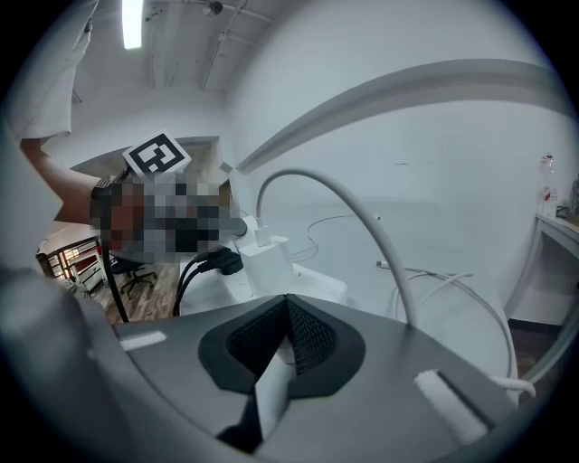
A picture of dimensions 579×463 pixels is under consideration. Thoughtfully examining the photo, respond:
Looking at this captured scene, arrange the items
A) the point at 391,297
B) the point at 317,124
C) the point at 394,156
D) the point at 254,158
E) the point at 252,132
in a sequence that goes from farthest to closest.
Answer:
the point at 254,158
the point at 252,132
the point at 317,124
the point at 394,156
the point at 391,297

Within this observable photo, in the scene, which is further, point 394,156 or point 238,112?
point 238,112

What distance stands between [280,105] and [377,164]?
105.6cm

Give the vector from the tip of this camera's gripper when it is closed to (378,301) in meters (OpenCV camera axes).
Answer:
(0.106, 0.028, 0.019)

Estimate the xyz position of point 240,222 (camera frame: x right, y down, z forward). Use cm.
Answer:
(-7.6, -1.1, 19.9)

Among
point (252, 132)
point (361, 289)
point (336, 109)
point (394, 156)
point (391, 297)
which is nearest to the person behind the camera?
point (391, 297)

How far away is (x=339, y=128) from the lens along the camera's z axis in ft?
2.884

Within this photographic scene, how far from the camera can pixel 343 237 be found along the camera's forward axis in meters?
0.331

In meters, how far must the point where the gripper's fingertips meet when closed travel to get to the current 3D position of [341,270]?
0.130

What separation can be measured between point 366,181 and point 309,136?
67.9cm

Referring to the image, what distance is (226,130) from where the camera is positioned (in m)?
2.089

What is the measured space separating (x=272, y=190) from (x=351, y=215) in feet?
4.762

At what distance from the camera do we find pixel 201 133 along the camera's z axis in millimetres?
1846

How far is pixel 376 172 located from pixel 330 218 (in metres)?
0.588

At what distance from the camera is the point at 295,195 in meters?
1.495

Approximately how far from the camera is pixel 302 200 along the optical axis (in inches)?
56.05

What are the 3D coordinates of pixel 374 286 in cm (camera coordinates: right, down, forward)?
(10.7, 7.2, 15.0)

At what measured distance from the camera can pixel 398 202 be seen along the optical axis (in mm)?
724

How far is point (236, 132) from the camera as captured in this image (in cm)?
187.7

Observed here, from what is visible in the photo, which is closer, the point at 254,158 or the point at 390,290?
the point at 390,290

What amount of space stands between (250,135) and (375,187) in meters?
1.677

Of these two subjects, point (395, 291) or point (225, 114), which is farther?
point (225, 114)

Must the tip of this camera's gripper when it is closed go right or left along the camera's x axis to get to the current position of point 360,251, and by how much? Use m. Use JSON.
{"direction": "right", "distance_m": 0.142}

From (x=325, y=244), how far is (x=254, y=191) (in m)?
2.185

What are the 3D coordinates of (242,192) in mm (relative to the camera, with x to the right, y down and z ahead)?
(-888, -702, 2446)

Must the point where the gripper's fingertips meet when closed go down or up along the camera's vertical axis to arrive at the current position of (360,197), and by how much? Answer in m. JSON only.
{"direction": "up", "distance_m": 0.290}

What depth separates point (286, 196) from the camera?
1.626 m
